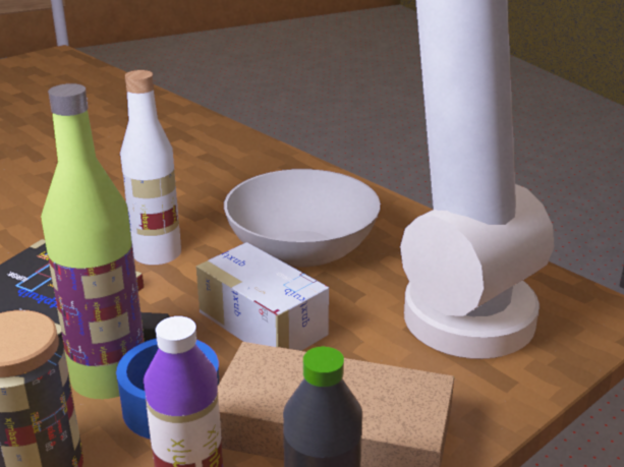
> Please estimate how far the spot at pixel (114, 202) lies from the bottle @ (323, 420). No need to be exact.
280 mm
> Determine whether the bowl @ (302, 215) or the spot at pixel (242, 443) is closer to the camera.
the spot at pixel (242, 443)
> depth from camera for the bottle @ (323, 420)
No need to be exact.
615 mm
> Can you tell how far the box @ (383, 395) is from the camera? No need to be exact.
765 mm
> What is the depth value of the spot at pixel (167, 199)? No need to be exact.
1009 mm
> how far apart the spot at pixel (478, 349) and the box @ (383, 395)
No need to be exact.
152 mm
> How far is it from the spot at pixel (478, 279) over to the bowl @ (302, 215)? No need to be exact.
351 mm
